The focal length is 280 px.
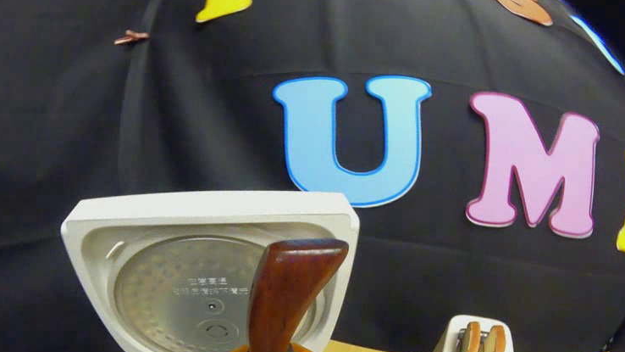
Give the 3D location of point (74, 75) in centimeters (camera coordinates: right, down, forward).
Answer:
(-70.6, -41.7, 55.2)

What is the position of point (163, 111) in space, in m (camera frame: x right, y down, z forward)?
(-0.354, -0.197, 0.584)

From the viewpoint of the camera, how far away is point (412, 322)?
0.530 m

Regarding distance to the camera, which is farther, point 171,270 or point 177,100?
point 177,100

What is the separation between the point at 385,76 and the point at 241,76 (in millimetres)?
318

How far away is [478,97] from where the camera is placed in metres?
0.478

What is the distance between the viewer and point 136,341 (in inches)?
7.64

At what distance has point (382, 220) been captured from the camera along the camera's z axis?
557 mm

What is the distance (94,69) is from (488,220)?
3.689 ft

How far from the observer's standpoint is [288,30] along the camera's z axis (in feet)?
1.880

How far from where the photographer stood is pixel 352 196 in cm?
56.6

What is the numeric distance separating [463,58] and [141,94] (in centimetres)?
77.7

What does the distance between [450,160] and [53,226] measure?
3.669 feet

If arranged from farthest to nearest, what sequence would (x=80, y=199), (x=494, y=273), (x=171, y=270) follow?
1. (x=80, y=199)
2. (x=494, y=273)
3. (x=171, y=270)

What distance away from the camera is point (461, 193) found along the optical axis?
50.2cm

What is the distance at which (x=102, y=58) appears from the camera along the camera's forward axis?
1.873 ft

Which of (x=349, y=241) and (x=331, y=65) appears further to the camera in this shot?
(x=331, y=65)

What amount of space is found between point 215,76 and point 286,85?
17.2cm

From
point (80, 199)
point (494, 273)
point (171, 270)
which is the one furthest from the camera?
point (80, 199)

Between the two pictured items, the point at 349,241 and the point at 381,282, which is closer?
the point at 349,241

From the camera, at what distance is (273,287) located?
0.083 metres

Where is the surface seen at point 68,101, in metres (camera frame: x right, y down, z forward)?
(-0.722, -0.318, 0.554)

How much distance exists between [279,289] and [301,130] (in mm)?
516
